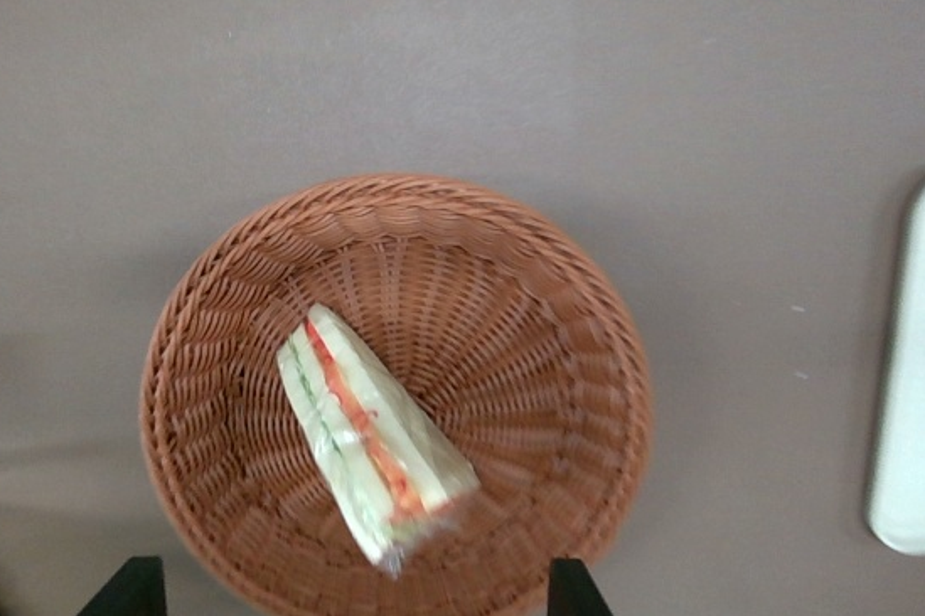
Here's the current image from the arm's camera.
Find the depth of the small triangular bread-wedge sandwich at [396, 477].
315 millimeters
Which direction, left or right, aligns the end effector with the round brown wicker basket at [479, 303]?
right
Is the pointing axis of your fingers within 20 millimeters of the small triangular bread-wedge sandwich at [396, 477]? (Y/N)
N
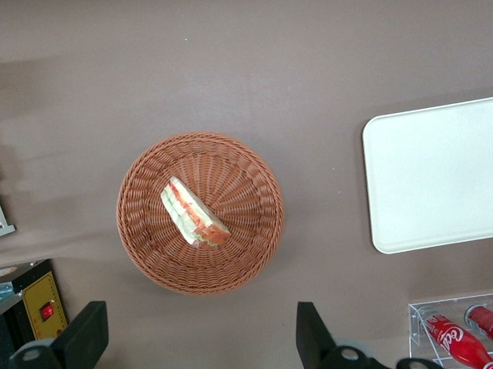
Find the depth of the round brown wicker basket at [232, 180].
601 millimeters
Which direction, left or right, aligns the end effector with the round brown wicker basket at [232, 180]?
right
